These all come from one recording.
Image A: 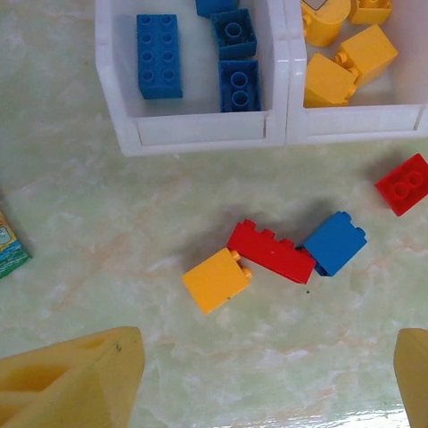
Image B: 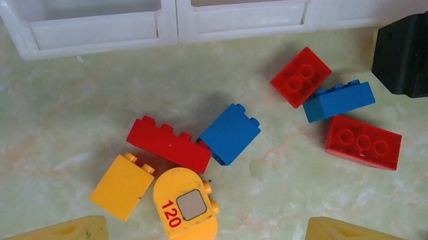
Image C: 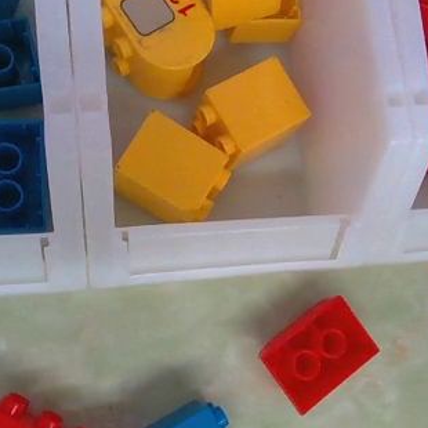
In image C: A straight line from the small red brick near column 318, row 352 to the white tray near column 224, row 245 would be 6.8 centimeters long.
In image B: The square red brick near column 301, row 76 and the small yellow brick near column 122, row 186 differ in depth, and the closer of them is the small yellow brick.
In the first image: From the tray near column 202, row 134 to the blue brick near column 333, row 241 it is 12.4 centimeters.
